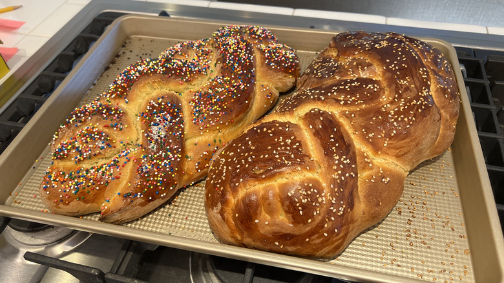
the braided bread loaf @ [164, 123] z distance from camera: 16.4 inches.
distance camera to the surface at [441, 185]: 17.1 inches.
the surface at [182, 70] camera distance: 18.0 inches.
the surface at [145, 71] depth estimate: 18.0 inches.
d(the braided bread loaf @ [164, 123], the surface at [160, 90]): 2.0 inches.
